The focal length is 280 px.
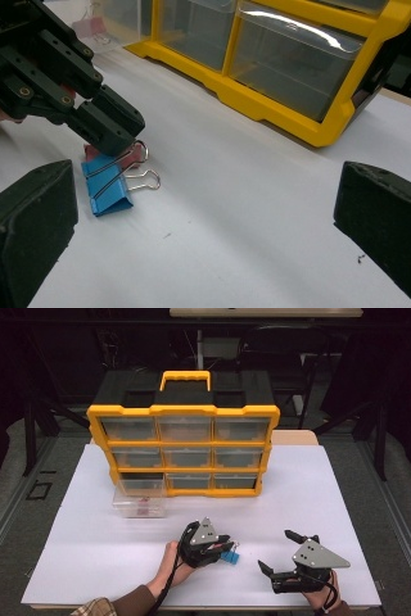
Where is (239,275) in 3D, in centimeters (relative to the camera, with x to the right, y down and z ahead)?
(2.1, 7.4, 17.3)

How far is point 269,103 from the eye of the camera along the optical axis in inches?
11.50

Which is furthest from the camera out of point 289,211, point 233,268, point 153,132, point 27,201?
point 153,132

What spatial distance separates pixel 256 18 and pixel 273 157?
0.129 m

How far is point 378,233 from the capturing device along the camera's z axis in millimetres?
80

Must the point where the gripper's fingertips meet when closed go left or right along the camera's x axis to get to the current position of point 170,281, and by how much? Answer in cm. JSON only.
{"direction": "left", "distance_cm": 2.0}

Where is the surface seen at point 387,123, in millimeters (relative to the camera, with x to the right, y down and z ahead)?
(215, -36, 349)

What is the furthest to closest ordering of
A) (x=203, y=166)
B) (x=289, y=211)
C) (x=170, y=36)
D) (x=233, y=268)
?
(x=170, y=36), (x=203, y=166), (x=289, y=211), (x=233, y=268)

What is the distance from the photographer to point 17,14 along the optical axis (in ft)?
0.533

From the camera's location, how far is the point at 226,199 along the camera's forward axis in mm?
217

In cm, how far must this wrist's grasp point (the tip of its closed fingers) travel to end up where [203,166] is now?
12.9

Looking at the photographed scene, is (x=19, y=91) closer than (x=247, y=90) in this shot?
Yes

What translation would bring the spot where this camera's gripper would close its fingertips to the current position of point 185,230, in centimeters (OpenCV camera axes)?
(-1.3, 4.6, 7.8)

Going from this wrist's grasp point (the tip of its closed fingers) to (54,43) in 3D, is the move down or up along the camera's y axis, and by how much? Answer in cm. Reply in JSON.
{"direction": "up", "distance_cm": 8.1}

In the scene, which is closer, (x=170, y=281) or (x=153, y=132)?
(x=170, y=281)

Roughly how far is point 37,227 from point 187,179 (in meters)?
0.164

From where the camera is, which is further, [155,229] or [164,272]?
[155,229]

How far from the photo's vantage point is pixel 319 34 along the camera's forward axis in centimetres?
23.6

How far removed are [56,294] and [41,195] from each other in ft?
0.366

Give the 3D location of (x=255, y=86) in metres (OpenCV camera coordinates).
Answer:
(0.052, -0.072, 0.305)

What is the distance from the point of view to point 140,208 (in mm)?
197

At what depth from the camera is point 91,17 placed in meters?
0.296

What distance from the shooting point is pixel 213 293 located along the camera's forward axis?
6.39 inches

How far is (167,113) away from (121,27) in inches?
5.27

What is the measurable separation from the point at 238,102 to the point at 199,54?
0.079 m

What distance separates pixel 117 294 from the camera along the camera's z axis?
0.151m

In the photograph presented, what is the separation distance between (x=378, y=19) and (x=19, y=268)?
0.249 m
